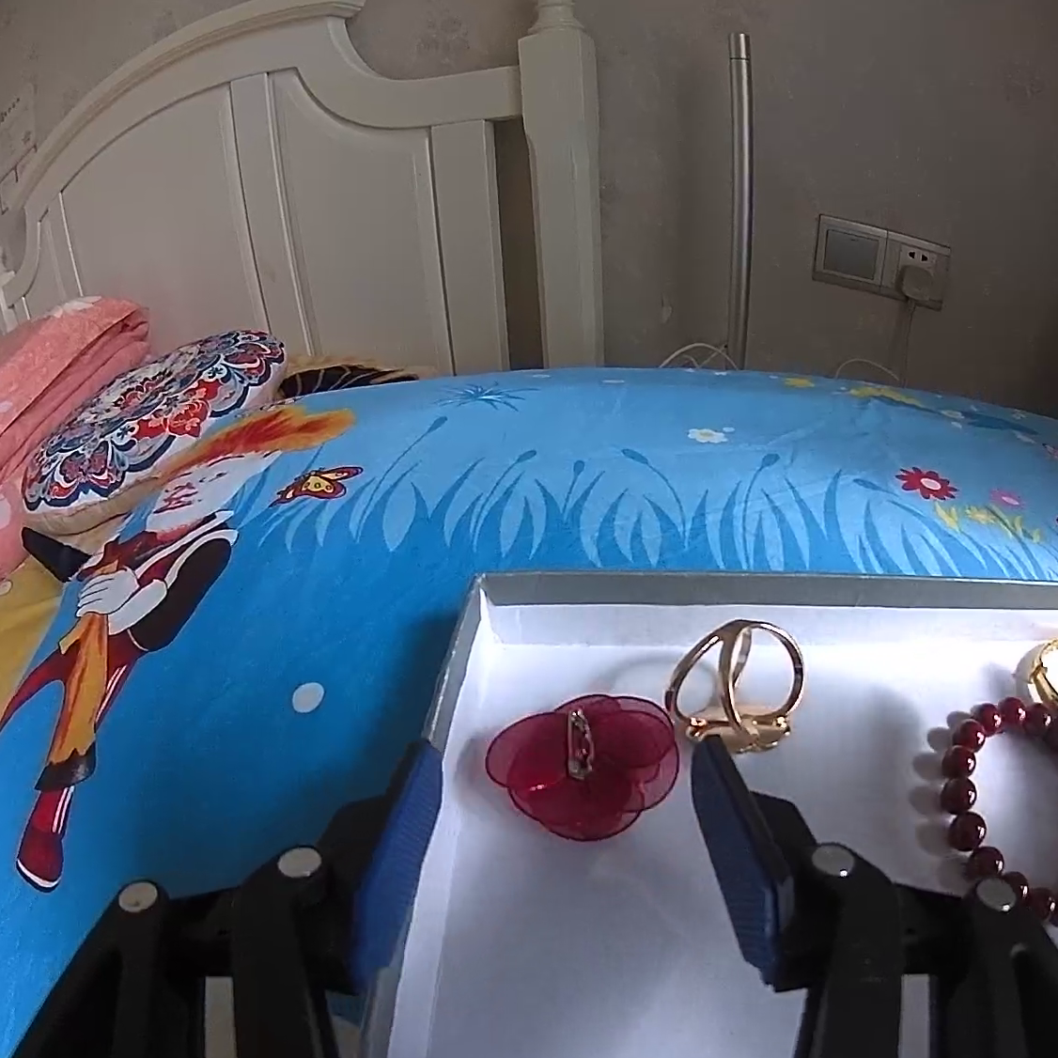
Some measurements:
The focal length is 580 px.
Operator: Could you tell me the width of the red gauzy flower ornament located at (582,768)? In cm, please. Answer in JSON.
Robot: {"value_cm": 4.5}
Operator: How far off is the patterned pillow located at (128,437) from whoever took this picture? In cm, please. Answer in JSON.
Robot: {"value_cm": 43.3}
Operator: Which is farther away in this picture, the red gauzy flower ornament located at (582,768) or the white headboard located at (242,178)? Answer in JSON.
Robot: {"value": "white headboard"}
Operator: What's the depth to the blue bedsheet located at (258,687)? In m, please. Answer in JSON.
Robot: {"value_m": 0.193}
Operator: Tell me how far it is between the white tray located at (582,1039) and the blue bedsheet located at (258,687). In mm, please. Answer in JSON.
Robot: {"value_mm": 161}
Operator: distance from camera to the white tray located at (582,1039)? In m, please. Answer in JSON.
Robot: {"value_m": 0.109}
